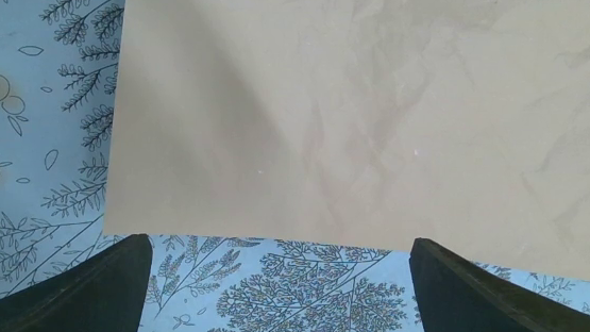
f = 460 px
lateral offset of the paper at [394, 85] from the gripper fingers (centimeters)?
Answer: Right 5.6cm.
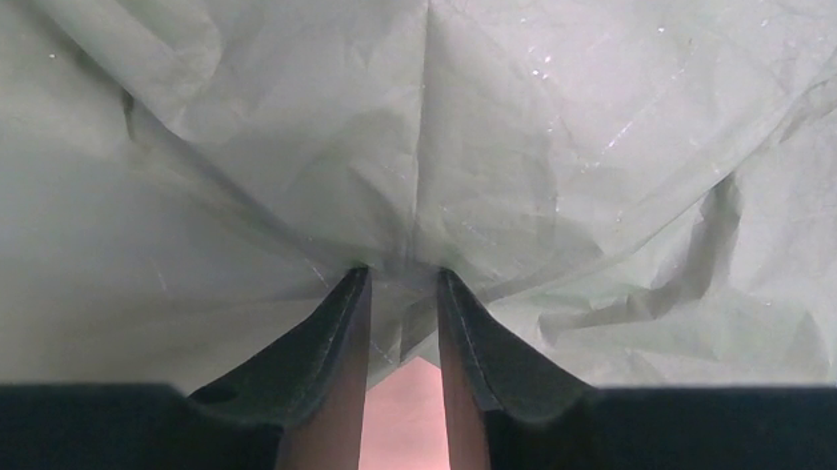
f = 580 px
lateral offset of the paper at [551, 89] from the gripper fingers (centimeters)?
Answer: Right 3.5cm.
